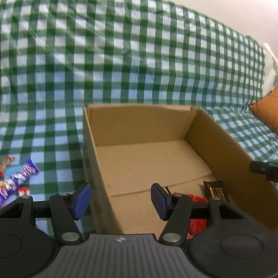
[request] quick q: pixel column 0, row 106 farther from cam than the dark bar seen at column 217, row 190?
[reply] yep
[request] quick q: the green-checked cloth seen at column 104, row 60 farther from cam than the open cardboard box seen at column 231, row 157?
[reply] yep
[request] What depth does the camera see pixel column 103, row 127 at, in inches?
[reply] around 13.6 in
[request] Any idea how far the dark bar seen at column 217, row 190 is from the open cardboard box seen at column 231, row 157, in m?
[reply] around 0.077 m
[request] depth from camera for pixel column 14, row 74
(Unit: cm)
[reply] around 38.8 cm
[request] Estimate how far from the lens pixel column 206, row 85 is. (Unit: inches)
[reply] around 26.8 in
